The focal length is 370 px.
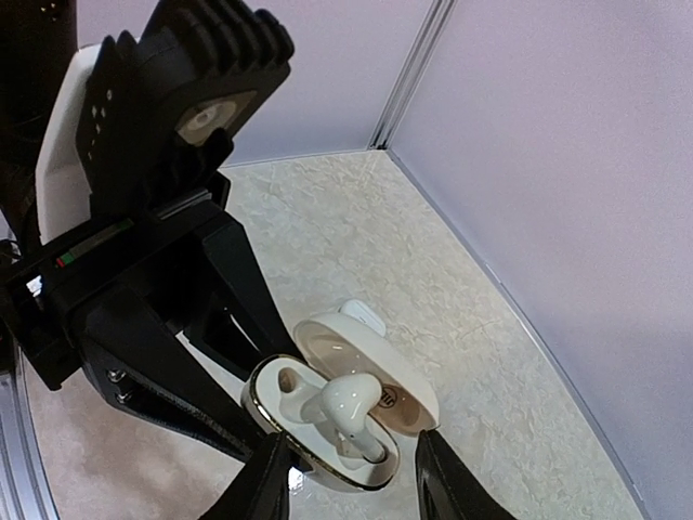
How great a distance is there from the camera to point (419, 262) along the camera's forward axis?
59.5cm

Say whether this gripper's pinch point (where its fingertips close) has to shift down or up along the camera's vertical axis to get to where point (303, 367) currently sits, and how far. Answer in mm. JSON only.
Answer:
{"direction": "up", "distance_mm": 20}

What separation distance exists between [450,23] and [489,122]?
0.212m

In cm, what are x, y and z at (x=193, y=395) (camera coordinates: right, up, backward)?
(-4.4, -3.9, -9.4)

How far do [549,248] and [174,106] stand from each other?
61.6cm

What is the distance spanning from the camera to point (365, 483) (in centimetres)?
9.5

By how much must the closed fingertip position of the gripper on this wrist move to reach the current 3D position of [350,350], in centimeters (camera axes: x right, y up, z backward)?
(-0.1, 2.6, -1.2)

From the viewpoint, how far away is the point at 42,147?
7.0cm

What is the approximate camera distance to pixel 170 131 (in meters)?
0.062

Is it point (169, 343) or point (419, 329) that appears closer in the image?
point (169, 343)

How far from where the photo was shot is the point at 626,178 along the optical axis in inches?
16.35

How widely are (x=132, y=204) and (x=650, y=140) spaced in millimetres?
569

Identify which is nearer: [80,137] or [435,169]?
[80,137]

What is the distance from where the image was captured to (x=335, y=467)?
0.307ft

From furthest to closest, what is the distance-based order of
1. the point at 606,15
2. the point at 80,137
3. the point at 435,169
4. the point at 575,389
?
the point at 435,169 > the point at 575,389 > the point at 606,15 > the point at 80,137

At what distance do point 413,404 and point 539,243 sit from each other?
559 mm

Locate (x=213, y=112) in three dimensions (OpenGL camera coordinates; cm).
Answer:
(-2.7, 3.0, -6.7)

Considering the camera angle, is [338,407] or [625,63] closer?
[338,407]

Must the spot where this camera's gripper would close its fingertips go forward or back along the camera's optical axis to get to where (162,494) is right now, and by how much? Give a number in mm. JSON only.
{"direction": "forward", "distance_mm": 189}

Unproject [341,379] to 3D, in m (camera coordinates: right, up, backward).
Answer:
(-0.002, -0.034, -0.102)

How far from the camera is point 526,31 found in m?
0.471

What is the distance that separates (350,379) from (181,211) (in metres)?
0.081

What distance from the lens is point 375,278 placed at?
1.786 ft

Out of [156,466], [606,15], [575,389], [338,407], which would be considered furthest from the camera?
[575,389]

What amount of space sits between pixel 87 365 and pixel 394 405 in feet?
0.340

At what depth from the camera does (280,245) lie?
1.726 feet

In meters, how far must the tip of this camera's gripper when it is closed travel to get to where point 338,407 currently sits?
0.013
